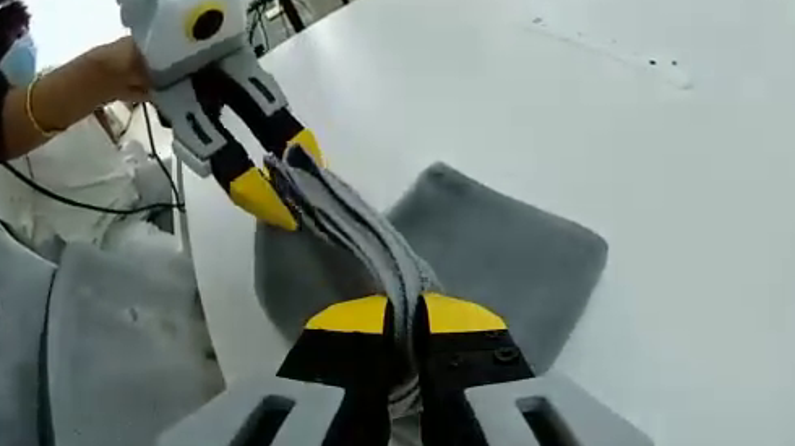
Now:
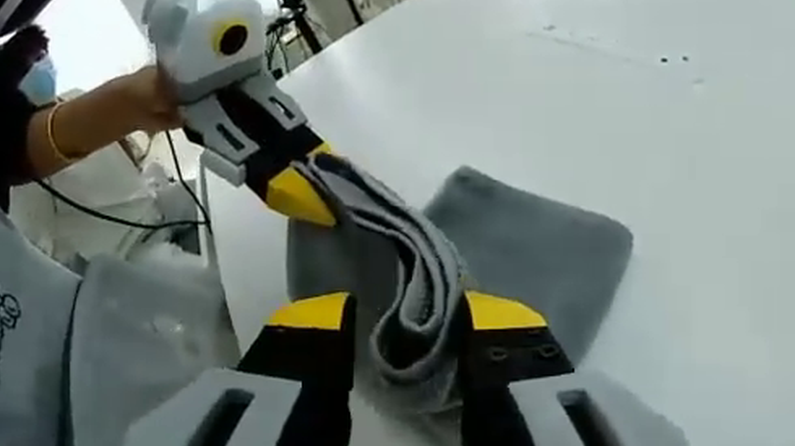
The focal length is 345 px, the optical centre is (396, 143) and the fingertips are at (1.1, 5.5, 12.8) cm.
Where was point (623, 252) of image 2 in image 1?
[597, 261]
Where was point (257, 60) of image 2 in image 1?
[236, 39]
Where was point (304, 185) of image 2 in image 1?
[266, 188]
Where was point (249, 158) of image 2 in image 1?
[215, 153]
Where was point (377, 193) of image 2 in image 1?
[339, 197]
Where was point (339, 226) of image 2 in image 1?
[301, 230]
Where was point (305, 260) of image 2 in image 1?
[274, 258]
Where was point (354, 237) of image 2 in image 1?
[318, 239]
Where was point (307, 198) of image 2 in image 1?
[268, 202]
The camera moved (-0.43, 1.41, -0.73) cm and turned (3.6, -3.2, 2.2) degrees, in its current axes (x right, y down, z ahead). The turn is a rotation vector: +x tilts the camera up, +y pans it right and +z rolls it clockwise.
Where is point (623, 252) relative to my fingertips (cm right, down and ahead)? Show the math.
Same point in image 1: (597, 261)
Lens distortion: too large to triangulate
Depth: about 21.4 cm
Right of the camera: about 17.5 cm
Down from the camera: about 8.4 cm
From the fingertips = (right, down, depth) - fingertips = (17.5, 8.4, 21.4) - (1.1, 5.5, 12.8) = (16.4, 2.9, 8.6) cm
Would the fingertips close on that exact spot? no
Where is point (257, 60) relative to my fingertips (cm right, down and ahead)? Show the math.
Same point in image 1: (236, 39)
Lens distortion: too large to triangulate
Depth: about 23.7 cm
Right of the camera: about -10.4 cm
Down from the camera: about -6.2 cm
From the fingertips = (right, down, depth) - fingertips = (-10.4, -6.2, 23.7) - (1.1, 5.5, 12.8) = (-11.5, -11.7, 10.9) cm
Would the fingertips close on that exact spot? no
